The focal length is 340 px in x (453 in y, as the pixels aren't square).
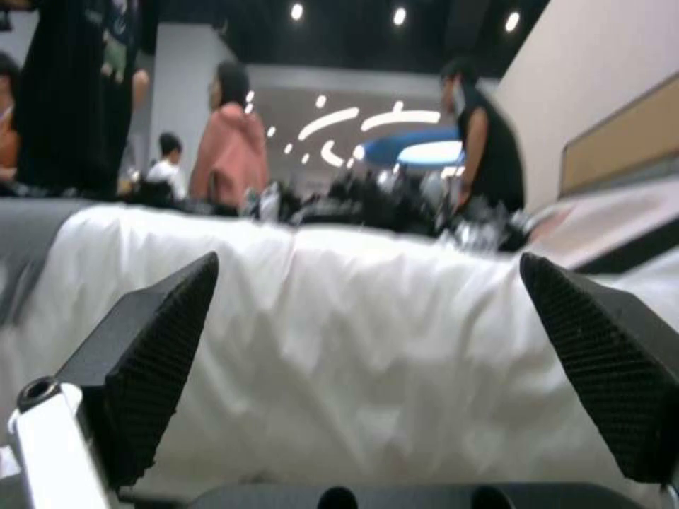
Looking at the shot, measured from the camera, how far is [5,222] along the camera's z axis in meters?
0.340
